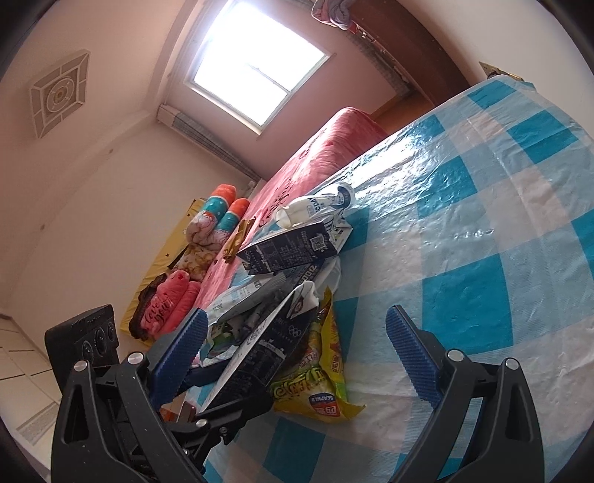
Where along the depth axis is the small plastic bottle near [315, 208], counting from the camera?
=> About 22.0 centimeters
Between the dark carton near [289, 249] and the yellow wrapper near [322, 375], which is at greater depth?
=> The dark carton
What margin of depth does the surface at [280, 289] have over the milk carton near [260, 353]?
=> About 8.7 centimeters
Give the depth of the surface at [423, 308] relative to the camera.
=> About 12.4 centimeters
